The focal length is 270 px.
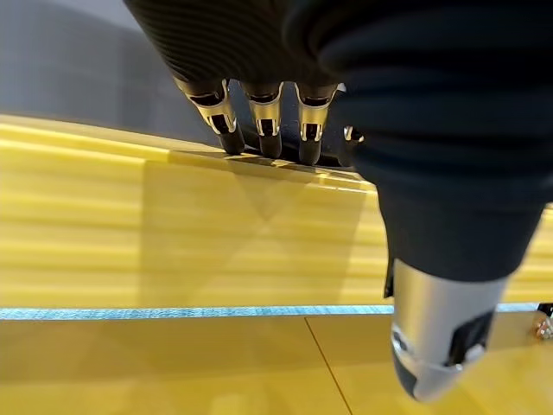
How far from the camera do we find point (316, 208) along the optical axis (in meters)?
0.14

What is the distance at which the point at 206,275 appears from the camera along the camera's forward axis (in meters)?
0.13

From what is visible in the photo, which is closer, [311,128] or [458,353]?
[458,353]

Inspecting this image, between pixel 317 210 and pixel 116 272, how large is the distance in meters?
0.10

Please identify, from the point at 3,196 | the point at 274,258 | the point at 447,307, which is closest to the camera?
the point at 447,307

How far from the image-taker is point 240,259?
134mm

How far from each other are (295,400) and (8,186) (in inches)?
14.77

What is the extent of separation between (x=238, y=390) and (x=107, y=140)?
1.164 feet

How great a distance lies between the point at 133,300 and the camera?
12.3 centimetres

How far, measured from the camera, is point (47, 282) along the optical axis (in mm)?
109

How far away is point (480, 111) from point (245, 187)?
0.09 meters

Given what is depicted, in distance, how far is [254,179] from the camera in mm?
122

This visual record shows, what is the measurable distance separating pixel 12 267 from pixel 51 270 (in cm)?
1.3

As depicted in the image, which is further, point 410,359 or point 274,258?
point 274,258

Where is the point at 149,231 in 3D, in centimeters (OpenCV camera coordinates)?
(-5.7, 0.3, 11.6)

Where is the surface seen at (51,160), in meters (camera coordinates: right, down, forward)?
(-0.083, -0.022, 0.097)

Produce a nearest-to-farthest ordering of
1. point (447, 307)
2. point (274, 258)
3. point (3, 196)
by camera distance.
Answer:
point (447, 307)
point (3, 196)
point (274, 258)

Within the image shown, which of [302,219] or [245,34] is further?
[302,219]

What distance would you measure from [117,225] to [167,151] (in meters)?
0.04

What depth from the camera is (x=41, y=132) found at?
9.4 cm

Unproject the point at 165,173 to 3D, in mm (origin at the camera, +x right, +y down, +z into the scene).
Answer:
(-48, -20, 110)

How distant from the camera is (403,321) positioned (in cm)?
7.5

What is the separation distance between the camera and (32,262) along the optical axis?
0.11 meters
